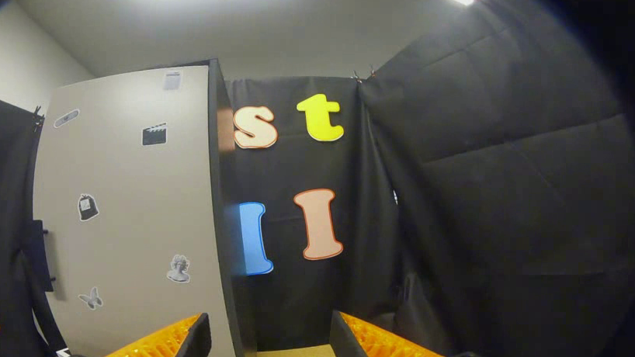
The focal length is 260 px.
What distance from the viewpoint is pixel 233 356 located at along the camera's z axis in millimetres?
314

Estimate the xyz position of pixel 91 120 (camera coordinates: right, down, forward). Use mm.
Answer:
(-445, -162, 338)

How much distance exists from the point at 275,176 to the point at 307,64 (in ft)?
2.688

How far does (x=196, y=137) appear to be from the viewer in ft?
1.296

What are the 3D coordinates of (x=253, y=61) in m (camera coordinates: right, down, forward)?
(-0.331, -0.792, 1.279)

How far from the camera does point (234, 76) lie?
48.04 inches

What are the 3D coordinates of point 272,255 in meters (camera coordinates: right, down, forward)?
(-0.169, 0.334, 0.892)

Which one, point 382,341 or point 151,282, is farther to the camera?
point 151,282

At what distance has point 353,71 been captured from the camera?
1.352m

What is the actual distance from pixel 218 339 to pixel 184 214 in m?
0.259

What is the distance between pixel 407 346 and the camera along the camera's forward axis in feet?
0.292

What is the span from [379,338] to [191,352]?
96 millimetres

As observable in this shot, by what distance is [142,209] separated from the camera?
337 mm

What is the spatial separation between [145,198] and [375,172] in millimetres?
912

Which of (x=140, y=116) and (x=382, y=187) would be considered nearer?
(x=140, y=116)

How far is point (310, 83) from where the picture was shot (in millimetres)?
1214

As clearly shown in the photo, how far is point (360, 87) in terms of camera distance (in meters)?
1.238

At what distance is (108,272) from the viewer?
0.285 meters

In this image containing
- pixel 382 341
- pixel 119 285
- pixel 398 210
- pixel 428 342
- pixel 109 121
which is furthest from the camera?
pixel 398 210

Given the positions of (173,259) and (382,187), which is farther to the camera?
(382,187)

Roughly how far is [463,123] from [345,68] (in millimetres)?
890

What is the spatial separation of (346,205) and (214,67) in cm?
78.4

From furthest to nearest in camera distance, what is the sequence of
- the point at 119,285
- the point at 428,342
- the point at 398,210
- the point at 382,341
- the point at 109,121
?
the point at 398,210 > the point at 428,342 > the point at 109,121 > the point at 119,285 > the point at 382,341
